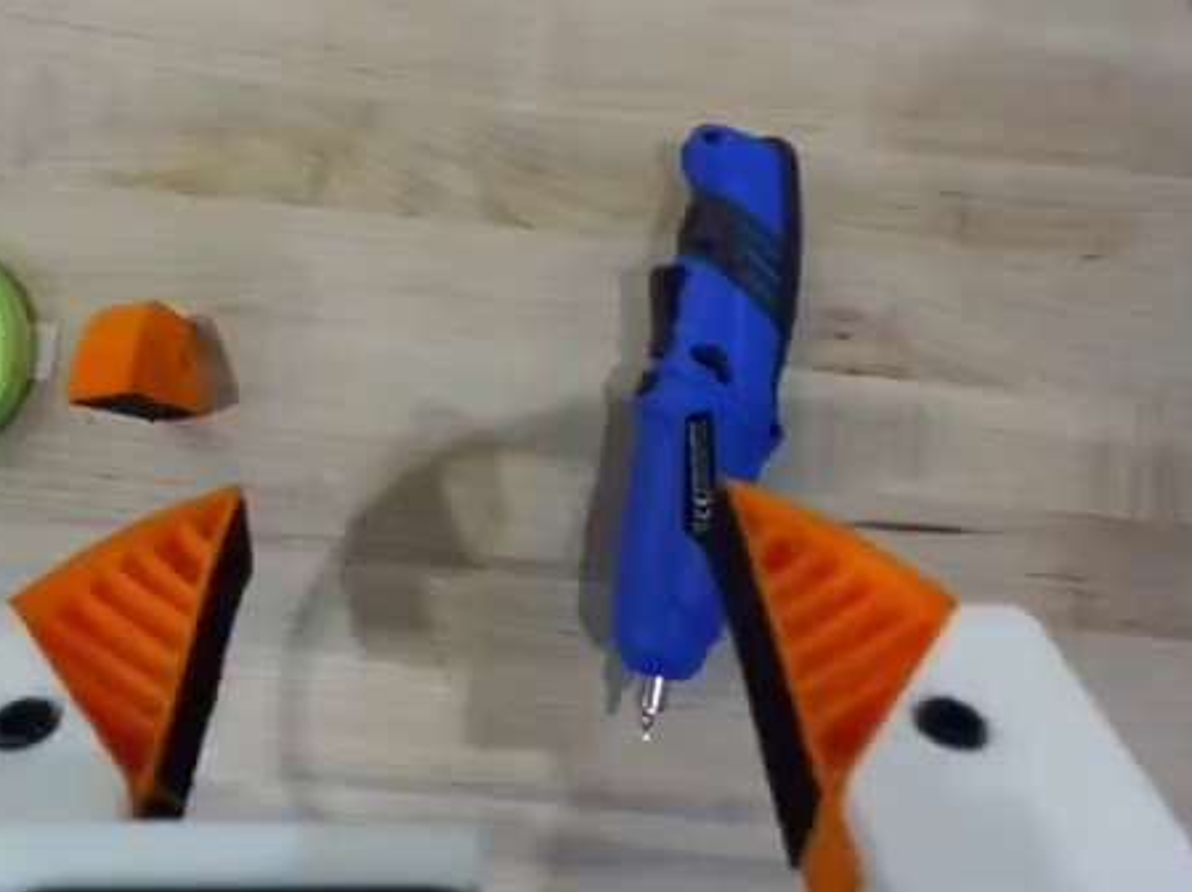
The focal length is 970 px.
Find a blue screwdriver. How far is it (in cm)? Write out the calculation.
Location: (726, 293)
Endpoints: (673, 681), (744, 133)
Size in pixels = sqrt((744 - 673)^2 + (681 - 133)^2) = 553 px
Physical size ≈ 20.2 cm
Depth = focal length * physical size / size in pixels = 970 * 20.2 / 553 = 35.4 cm
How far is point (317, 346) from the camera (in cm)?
38.9
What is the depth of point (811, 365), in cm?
38.9
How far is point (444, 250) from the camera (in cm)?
39.0
